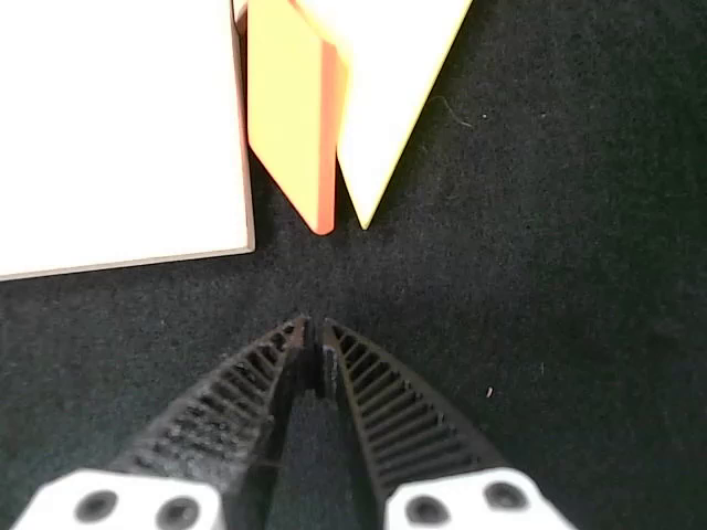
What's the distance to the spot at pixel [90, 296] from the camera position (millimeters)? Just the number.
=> 147
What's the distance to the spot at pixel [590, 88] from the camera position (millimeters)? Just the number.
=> 158
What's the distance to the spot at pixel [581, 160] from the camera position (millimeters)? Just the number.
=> 156
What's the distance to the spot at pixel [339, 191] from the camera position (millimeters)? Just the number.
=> 152
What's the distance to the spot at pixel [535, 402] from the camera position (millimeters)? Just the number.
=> 147
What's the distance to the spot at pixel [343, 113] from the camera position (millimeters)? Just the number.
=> 143
